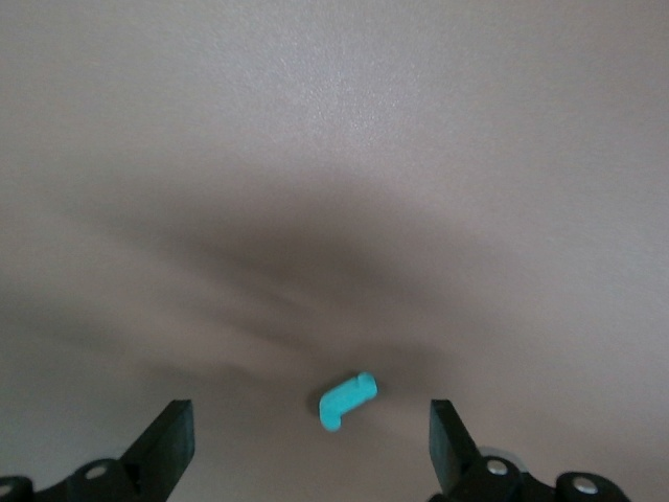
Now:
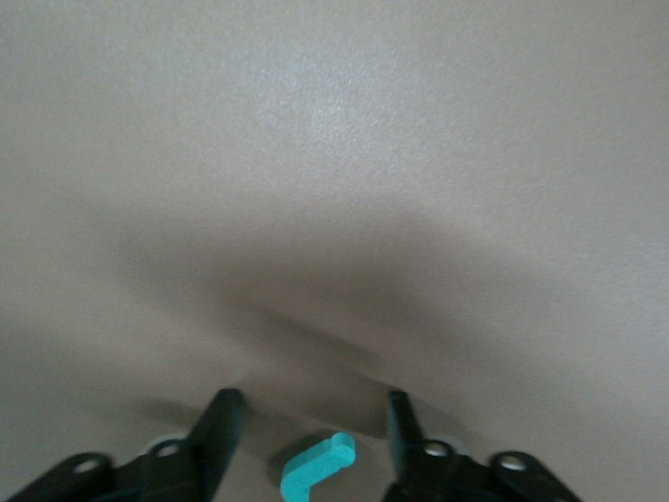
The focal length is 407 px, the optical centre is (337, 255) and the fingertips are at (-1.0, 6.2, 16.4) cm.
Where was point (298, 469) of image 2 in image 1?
[332, 399]
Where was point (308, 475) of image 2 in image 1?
[341, 404]
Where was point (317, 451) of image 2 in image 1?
[346, 386]
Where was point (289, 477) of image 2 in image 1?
[325, 405]
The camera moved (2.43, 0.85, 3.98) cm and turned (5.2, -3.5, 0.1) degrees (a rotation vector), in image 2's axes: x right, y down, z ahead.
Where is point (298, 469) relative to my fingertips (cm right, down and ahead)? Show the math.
In image 1: (332, 399)
Lens distortion: small
With the camera's turn undone = (332, 399) rotated by (-5.2, 3.5, -0.1) degrees = (357, 442)
Shift in x = 357 - 298 = 59 px
Pixels from centre = 357 - 337 = 20 px
Depth = (focal length · move right - pixels from centre · move ahead) / shift = (407 · 2.43 - 20 · 3.98) / 59 = (989.01 - 79.6) / 59 = 909.41 / 59 = 15.4 cm
Right of the camera = (x - centre x) · depth / focal length = (298 - 337) · 15.4 / 407 = -1.5 cm
Down from the camera = (y - centre y) · depth / focal length = (469 - 255) · 15.4 / 407 = 8.1 cm
From the fingertips = (right, down, depth) - fingertips = (-1.5, 8.1, 15.4) - (-1.0, 6.2, 16.4) = (-0.5, 1.9, -1.0) cm
Would closing now pinch that exact spot? no
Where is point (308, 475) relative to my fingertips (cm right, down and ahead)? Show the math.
In image 1: (341, 404)
Lens distortion: small
With the camera's turn undone = (341, 404) rotated by (-5.2, 3.5, -0.1) degrees = (367, 448)
Shift in x = 367 - 308 = 59 px
Pixels from centre = 367 - 337 = 30 px
Depth = (focal length · move right - pixels from centre · move ahead) / shift = (407 · 2.43 - 30 · 3.98) / 59 = (989.01 - 119.4) / 59 = 869.61 / 59 = 14.7 cm
Right of the camera = (x - centre x) · depth / focal length = (308 - 337) · 14.7 / 407 = -1.0 cm
Down from the camera = (y - centre y) · depth / focal length = (475 - 255) · 14.7 / 407 = 7.9 cm
From the fingertips = (right, down, depth) - fingertips = (-1.0, 7.9, 14.7) - (-1.0, 6.2, 16.4) = (0.0, 1.7, -1.7) cm
Would closing now pinch that exact spot? maybe
